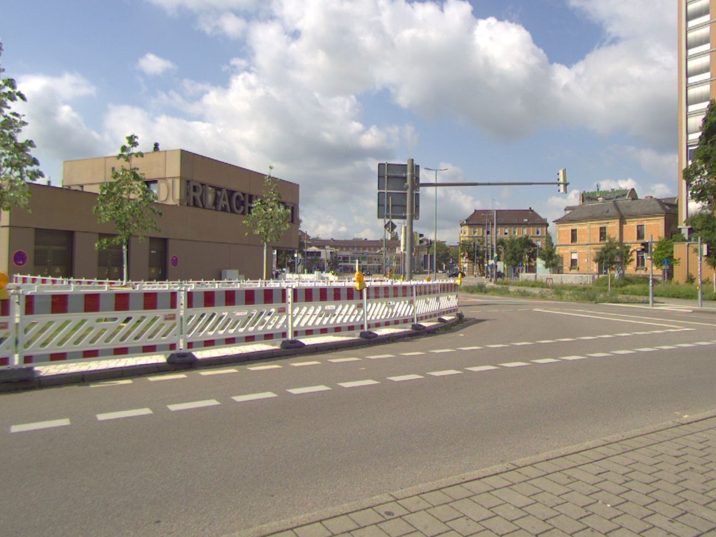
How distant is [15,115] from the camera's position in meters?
10.9

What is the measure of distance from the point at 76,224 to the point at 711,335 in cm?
2282

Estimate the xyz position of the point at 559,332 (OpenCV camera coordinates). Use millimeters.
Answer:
(4511, 1378, 12024)

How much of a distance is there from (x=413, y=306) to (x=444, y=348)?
374 cm

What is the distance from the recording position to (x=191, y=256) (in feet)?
96.4

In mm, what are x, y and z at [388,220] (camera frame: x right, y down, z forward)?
(1338, -2025, 23337)

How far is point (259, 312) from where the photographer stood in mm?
17555

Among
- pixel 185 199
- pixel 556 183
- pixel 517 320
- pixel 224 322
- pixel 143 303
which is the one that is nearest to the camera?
pixel 143 303

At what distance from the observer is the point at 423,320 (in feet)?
45.7

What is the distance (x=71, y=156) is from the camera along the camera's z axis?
31.2 metres

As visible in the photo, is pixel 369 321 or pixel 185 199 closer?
pixel 369 321

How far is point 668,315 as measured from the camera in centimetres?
1722

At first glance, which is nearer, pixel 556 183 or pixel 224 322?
pixel 224 322

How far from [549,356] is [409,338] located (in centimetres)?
329

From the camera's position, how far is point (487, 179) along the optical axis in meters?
24.3

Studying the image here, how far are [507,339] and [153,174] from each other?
23.8m

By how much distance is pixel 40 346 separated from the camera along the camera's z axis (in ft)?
31.6

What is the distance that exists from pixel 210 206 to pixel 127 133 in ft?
47.1

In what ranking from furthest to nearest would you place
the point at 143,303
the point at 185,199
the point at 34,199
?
1. the point at 185,199
2. the point at 34,199
3. the point at 143,303

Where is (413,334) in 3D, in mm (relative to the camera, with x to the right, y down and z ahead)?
(1243, 1414, 11977)

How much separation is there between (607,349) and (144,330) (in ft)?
33.5

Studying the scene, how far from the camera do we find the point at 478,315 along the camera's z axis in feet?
55.9

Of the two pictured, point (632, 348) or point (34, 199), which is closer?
point (632, 348)
